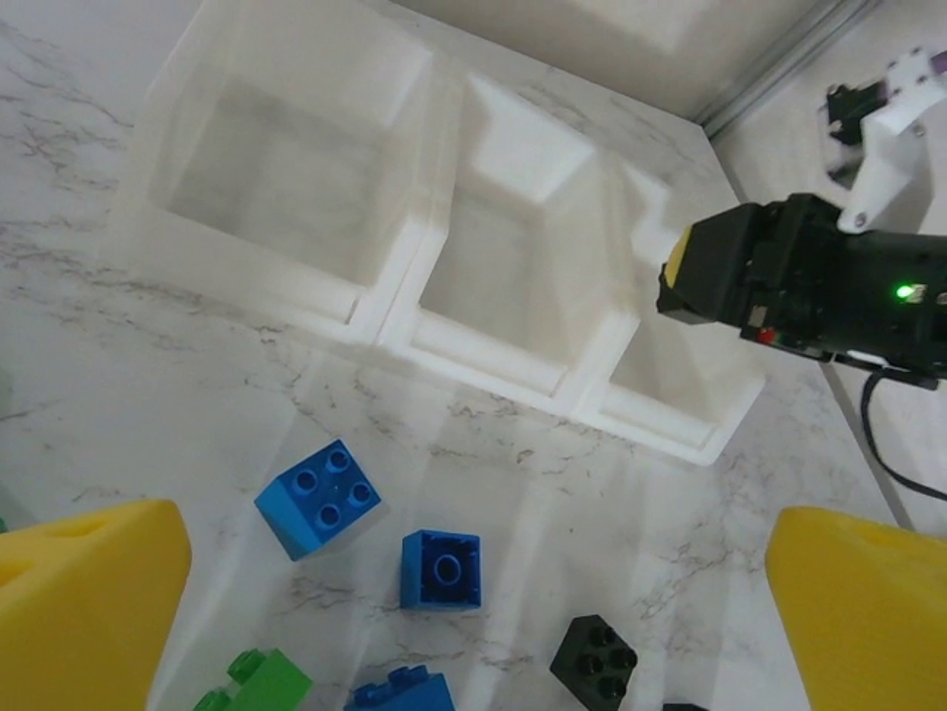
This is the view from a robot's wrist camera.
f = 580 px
(1) Nudge the green lego located at (255, 685) a little rightward in the picture: are the black lego located at (595, 661) and the green lego located at (255, 685) then closer together or further apart?
Solution: closer together
(2) If you're looking at the upturned blue lego located at (441, 571) in the image and want to look at the black lego located at (595, 661) next, which way do you shift your gaze, right or left?
Solution: right
(3) Turned a quarter turn counterclockwise, would the green lego located at (255, 685) sit above the upturned blue lego located at (441, 571) in the picture?
Solution: no
